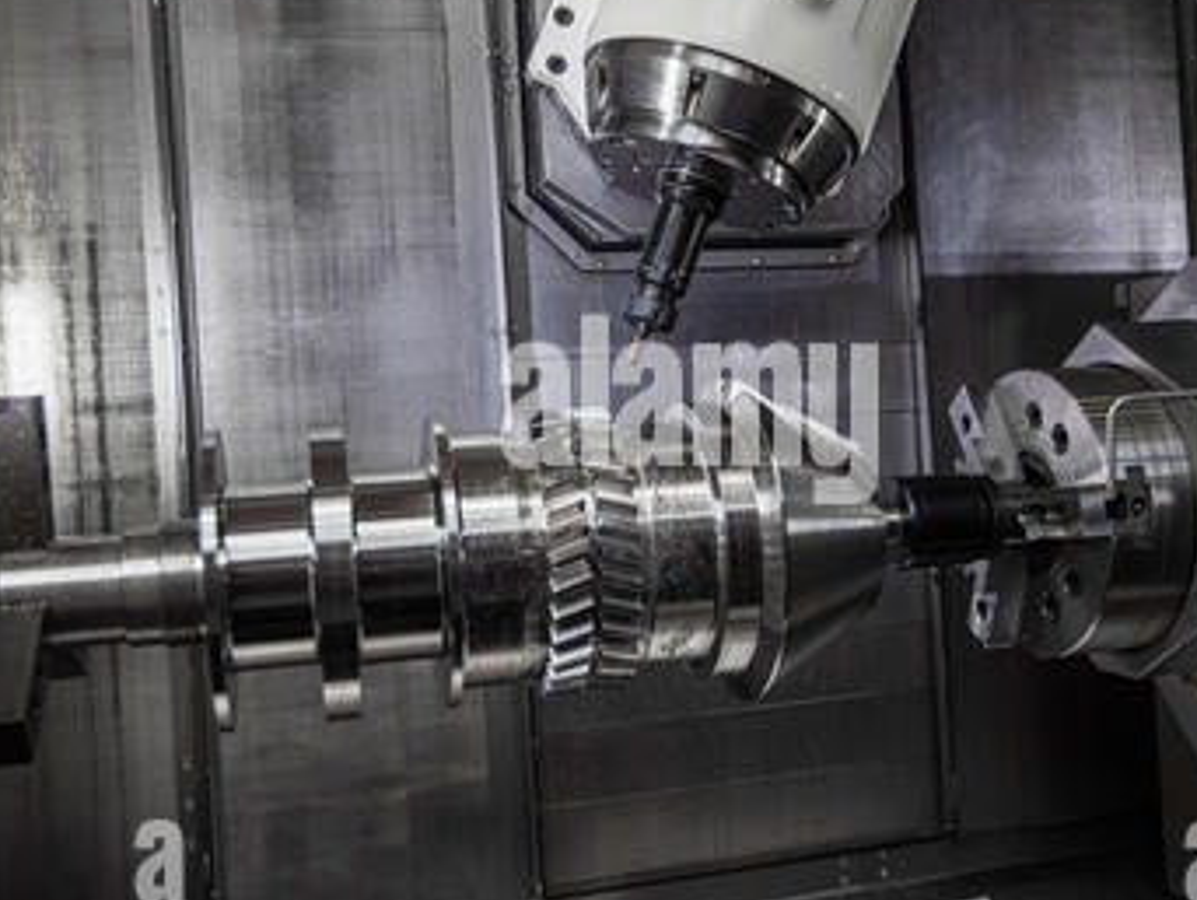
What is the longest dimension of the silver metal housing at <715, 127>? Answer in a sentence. The longest visible dimension of the silver metal housing at <715, 127> is 26.9 cm.
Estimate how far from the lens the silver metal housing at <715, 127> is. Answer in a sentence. Along the camera's viewing axis, the silver metal housing at <715, 127> is 117.4 cm out.
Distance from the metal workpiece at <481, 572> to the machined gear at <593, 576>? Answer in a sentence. The segment joining the machined gear at <593, 576> and the metal workpiece at <481, 572> has a length of 9.7 cm.
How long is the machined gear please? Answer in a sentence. A ruler laid along the machined gear would read about 22.5 cm.
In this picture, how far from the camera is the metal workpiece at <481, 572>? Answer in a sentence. The camera sees the metal workpiece at <481, 572> at a depth of 103.0 cm.
